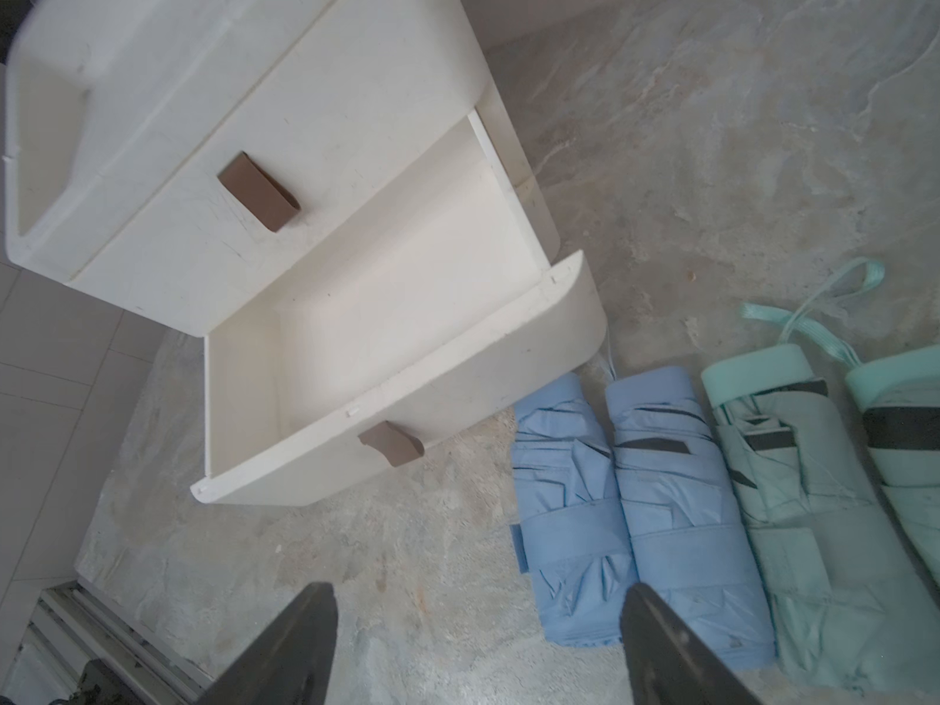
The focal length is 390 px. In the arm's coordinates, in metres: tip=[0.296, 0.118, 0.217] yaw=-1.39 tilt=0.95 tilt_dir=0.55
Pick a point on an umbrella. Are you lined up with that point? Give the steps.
Umbrella: at (692, 549)
Where the gripper would land if lowered straight down: (604, 571)
Gap right in the picture ≈ 0.049 m
Gap up in the picture ≈ 0.011 m
Picture right, in the arm's axes = (cos(yaw), sin(yaw)) = (cos(-1.39), sin(-1.39)) = (0.180, -0.984)
Picture up, in the arm's axes = (-sin(yaw), cos(yaw)) = (0.984, 0.180)
Move = gap right · picture right + gap up · picture up = 0.049 · (0.180, -0.984) + 0.011 · (0.984, 0.180) = (0.020, -0.046) m
Goal = tip + move = (0.296, 0.118) + (0.020, -0.046) = (0.316, 0.072) m
Distance to move = √(0.020² + (-0.046)²) = 0.050 m
Lined up (within 0.02 m)? 0.050 ≥ 0.02, so no
